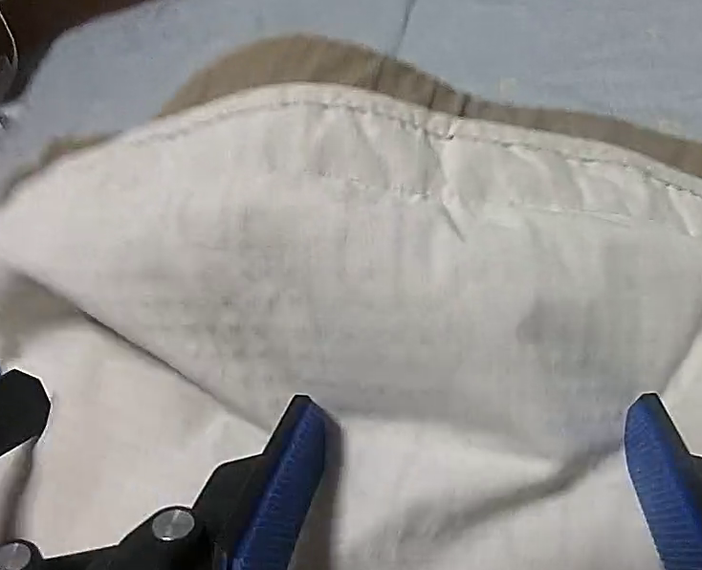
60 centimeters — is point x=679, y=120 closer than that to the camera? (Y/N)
Y
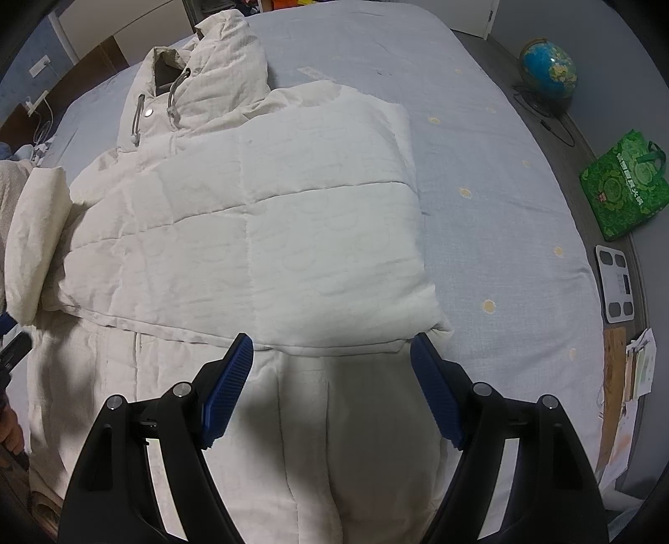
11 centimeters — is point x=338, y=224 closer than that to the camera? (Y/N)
N
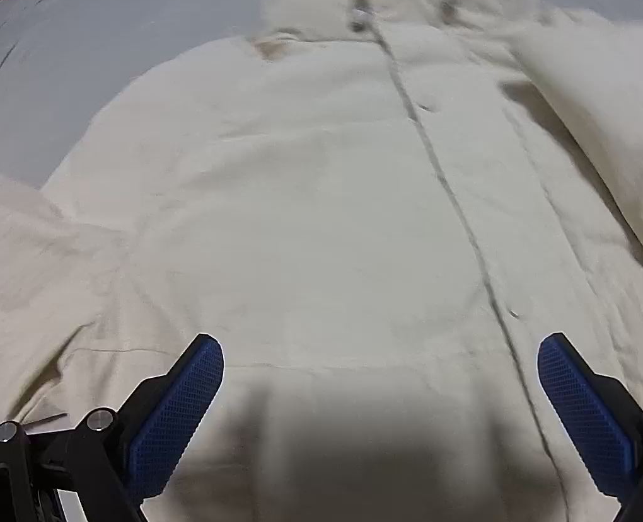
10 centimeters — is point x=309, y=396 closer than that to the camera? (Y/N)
N
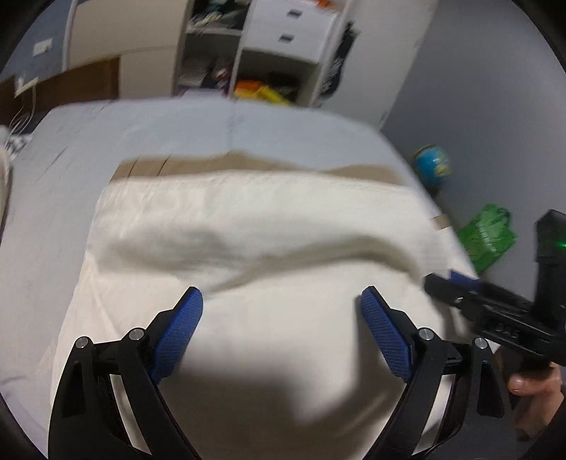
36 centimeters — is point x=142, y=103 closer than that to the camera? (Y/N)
N
